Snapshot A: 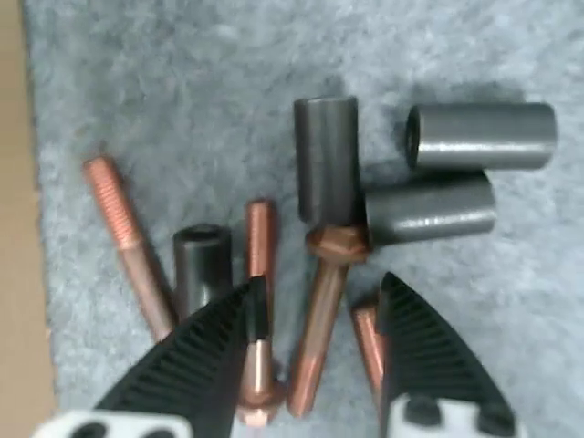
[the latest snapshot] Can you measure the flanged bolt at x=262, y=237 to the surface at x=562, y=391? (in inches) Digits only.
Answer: 5
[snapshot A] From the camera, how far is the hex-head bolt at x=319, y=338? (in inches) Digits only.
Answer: 5
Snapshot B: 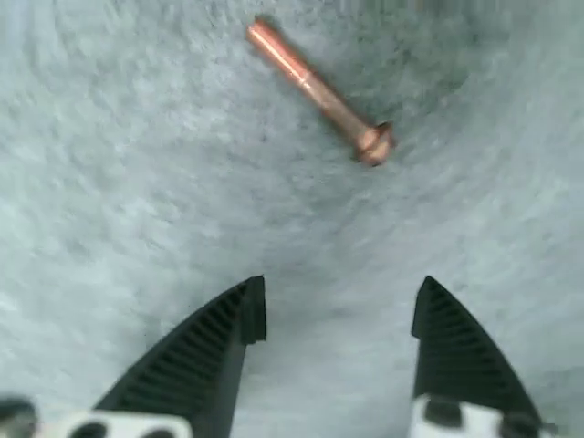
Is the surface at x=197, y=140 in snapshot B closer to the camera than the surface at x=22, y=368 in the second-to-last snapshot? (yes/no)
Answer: No.
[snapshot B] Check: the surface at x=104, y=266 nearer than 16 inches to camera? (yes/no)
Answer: Yes.
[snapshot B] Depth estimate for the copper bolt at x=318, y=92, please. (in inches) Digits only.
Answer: 7
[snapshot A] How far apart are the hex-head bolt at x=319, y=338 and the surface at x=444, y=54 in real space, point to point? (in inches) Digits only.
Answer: 4
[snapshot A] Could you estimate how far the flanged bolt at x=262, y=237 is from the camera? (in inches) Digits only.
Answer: 5
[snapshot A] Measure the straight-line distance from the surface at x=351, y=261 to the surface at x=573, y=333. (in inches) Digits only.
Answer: 3
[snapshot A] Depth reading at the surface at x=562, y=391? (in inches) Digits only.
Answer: 6
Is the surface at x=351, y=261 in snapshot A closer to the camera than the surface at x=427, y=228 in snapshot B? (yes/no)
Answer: Yes.
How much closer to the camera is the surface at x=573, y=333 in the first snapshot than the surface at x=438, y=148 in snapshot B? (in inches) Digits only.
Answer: 2
